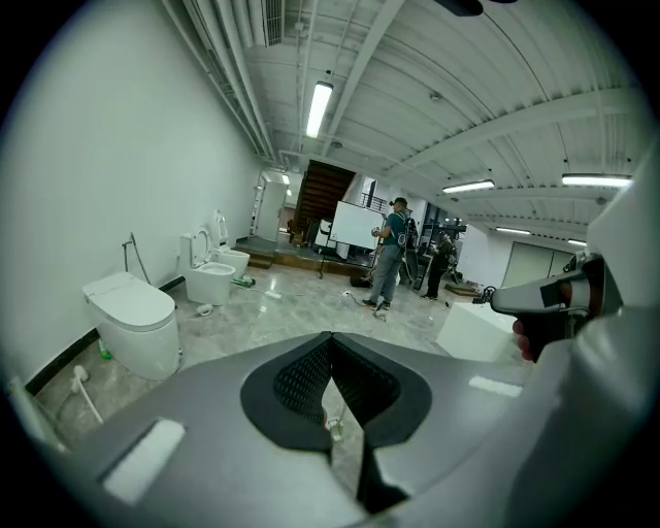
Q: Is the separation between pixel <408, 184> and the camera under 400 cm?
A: Yes.
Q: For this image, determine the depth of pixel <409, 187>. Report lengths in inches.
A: Approximately 110.3 in.
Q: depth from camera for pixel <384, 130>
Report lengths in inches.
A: Approximately 65.8 in.
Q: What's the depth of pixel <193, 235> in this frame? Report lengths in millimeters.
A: Approximately 1153 mm.
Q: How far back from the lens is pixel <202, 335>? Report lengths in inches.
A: Approximately 37.1 in.
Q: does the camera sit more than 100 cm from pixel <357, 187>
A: Yes.
